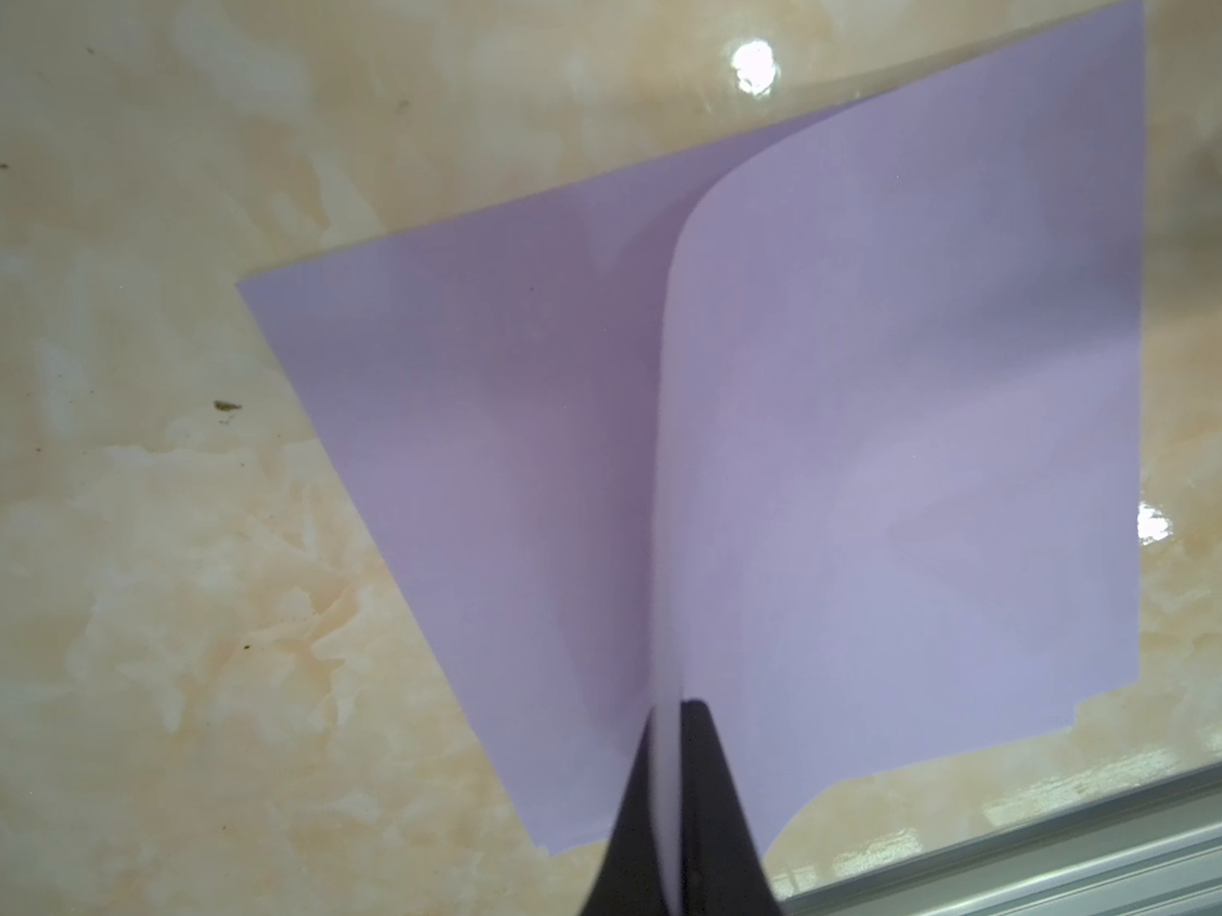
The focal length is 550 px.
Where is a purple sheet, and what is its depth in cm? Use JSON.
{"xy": [866, 263], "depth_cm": 13.3}
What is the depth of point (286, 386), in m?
0.14
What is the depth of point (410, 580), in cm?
15.8
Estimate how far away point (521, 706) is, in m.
0.18
